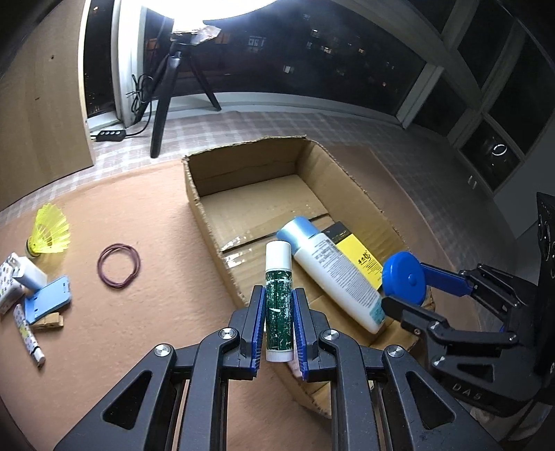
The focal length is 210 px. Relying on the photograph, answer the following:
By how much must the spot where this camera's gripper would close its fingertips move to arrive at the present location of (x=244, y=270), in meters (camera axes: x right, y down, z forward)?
(-0.034, -0.002, 0.080)

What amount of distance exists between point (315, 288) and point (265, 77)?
0.467 meters

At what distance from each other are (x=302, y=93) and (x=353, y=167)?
10.97 inches

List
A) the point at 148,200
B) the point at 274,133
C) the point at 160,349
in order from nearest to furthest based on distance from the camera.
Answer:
1. the point at 160,349
2. the point at 148,200
3. the point at 274,133

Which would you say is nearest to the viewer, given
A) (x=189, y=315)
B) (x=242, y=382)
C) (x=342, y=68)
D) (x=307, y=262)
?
(x=242, y=382)

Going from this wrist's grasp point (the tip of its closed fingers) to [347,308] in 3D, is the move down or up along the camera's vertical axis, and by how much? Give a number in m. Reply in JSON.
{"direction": "down", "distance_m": 0.031}

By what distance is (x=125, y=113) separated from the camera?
270 millimetres

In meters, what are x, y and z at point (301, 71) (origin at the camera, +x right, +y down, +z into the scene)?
(0.056, -0.408, 0.412)

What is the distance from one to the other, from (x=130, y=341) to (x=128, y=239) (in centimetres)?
11.0

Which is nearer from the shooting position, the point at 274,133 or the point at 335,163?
the point at 335,163

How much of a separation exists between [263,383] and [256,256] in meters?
0.128

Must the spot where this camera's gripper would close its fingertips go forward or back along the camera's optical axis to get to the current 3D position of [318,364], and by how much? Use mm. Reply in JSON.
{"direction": "back", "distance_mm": 63}

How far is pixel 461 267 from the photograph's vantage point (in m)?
0.327

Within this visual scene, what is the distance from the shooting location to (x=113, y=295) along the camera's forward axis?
0.528 ft

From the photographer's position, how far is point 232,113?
38.4 cm

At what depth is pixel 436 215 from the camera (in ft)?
1.273

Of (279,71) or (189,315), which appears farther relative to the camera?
(279,71)

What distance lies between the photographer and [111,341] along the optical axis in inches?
5.41

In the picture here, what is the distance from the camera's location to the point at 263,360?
0.561 feet

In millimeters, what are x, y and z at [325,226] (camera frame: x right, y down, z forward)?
(59, -13, 266)

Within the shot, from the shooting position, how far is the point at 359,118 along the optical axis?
55.5cm

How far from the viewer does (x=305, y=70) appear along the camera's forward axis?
412 mm

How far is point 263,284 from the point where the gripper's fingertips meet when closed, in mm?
79

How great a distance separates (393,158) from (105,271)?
608 millimetres

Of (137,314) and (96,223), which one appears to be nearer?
(137,314)

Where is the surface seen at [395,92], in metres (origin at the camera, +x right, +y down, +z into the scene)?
(0.417, -0.519, 0.551)

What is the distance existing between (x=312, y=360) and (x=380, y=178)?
39.2 cm
